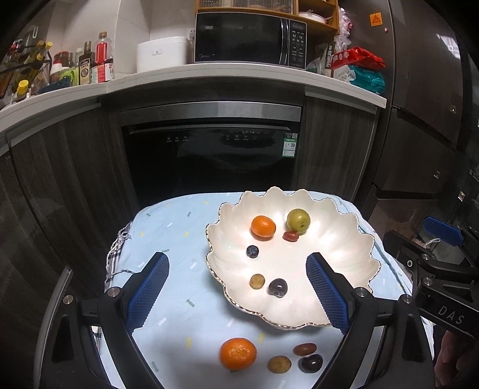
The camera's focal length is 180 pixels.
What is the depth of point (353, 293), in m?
0.065
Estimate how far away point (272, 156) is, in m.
0.590
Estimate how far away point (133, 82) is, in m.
0.382
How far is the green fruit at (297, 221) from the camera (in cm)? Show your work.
Real span ≈ 4.5 cm
Opposite edges: (294, 231), (303, 209)
Span in the image = √((303 - 294)² + (231 - 209)²) = 24 px
Distance = focal length × real span / span in the image = 180 × 4.5 / 24 = 33.8 cm
